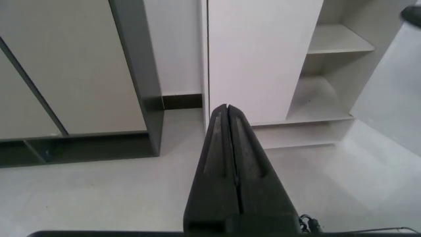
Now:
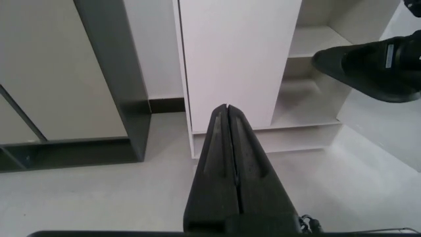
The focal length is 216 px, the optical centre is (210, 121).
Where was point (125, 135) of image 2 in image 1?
[145, 129]
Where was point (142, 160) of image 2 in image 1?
[158, 154]
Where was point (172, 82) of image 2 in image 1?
[188, 79]
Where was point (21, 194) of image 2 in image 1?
[42, 187]
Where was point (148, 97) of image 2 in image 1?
[162, 94]
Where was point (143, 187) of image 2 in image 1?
[160, 180]
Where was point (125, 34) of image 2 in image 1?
[144, 31]
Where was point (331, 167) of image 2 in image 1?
[342, 162]
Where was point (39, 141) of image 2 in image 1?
[61, 134]
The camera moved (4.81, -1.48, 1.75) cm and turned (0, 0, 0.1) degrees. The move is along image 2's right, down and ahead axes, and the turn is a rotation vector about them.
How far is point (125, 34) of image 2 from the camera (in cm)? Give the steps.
Same point in image 1: (144, 31)
Lens distortion: small
Without the rotation = (144, 31) rotated by (0, 0, -0.1) degrees = (144, 31)
Parallax in x = 144 - 125 = 19 px
Pixels from centre = 144 - 210 = -66 px
Depth = (focal length × move right - pixels from centre × move ahead) / parallax = (216 × 4.81 - (-66) × 1.75) / 19 = (1038.96 - (-115.5)) / 19 = 1154.46 / 19 = 60.8 cm
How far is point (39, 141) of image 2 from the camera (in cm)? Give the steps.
Same point in image 1: (61, 134)
Lens distortion: small
Without the rotation = (61, 134) rotated by (0, 0, -0.1) degrees = (61, 134)
Parallax in x = 61 - 39 = 22 px
Pixels from centre = 61 - 210 = -149 px
Depth = (focal length × move right - pixels from centre × move ahead) / parallax = (216 × 4.81 - (-149) × 1.75) / 22 = (1038.96 - (-260.75)) / 22 = 1299.71 / 22 = 59.1 cm
